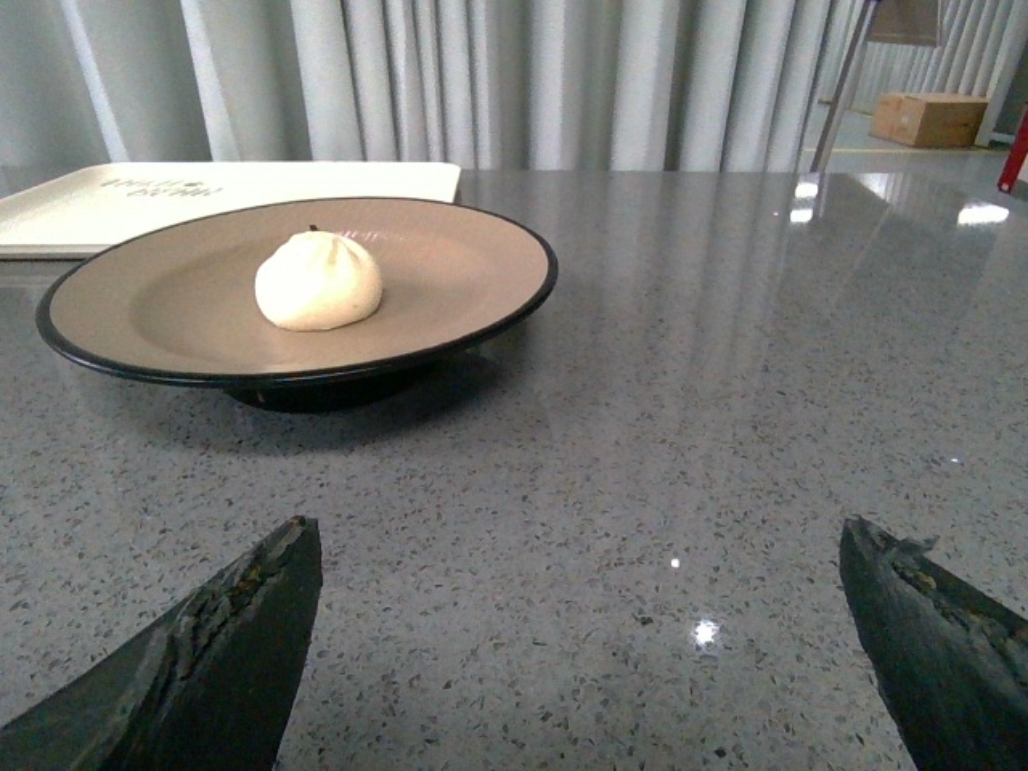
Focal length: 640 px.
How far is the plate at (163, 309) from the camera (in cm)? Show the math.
True size ≈ 21.4 cm
Edge pixels: (62, 353), (538, 237)
Size in pixels = √((538 - 62)² + (353 - 237)²) = 490 px
Distance = focal length × true size / size in pixels = 640 × 21.4 / 490 = 28.0 cm
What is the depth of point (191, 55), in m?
0.65
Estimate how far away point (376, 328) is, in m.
0.30
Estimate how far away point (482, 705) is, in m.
0.16
